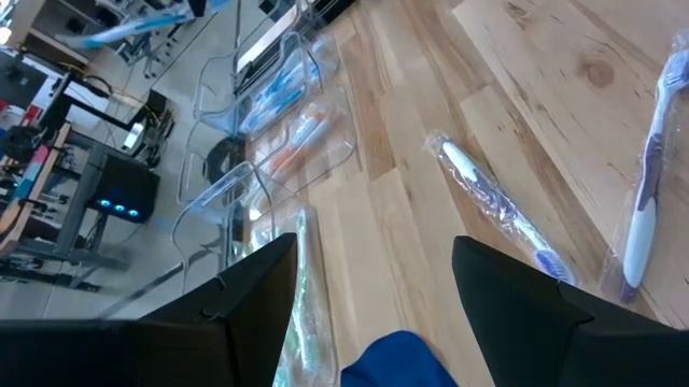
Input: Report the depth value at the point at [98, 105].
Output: Around 397 centimetres.
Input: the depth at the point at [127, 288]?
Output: Around 305 centimetres.
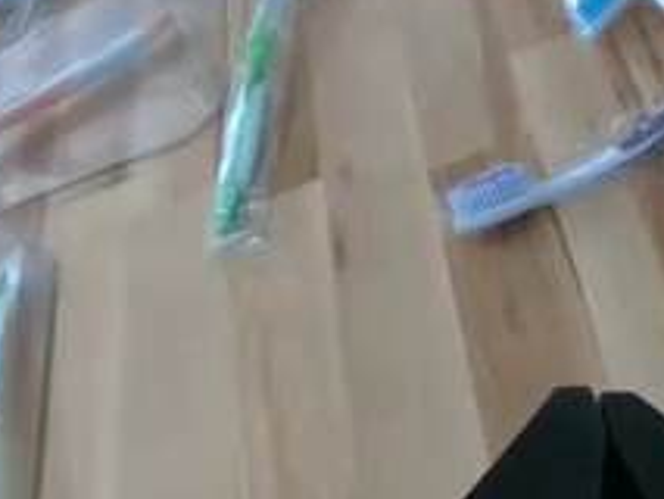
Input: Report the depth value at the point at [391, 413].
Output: Around 34 centimetres.
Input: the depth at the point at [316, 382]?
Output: Around 36 centimetres.
